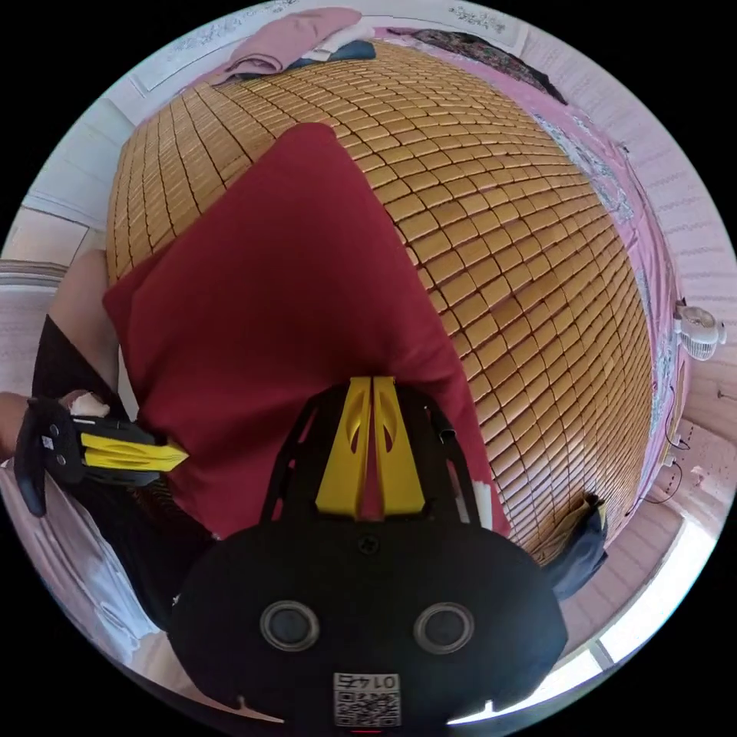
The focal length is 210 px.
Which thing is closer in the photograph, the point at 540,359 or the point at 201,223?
the point at 201,223

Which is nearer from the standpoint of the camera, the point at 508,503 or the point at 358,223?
the point at 358,223

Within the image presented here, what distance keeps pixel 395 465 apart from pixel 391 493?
0.011 m

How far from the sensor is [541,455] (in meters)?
0.194

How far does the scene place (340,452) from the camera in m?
0.075

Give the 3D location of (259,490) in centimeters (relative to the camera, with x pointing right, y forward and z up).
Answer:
(-10.1, 16.6, -10.6)

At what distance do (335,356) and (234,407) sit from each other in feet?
0.310

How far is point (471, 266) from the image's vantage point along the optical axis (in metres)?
0.169

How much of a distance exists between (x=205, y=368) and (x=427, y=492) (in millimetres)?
182

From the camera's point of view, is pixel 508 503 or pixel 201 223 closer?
pixel 201 223

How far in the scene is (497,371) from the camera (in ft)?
0.590

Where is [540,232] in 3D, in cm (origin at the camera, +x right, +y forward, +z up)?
(19.8, 16.8, 16.3)

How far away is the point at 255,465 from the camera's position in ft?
0.532

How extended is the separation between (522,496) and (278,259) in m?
0.357

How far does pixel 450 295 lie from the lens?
17.1cm

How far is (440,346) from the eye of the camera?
157 mm

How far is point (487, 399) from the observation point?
0.182m

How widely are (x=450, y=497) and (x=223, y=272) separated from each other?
20.4cm

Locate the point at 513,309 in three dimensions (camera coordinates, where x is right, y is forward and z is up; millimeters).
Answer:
(141, 176, 63)

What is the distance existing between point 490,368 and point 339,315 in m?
0.141

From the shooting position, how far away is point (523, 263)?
17.1 cm
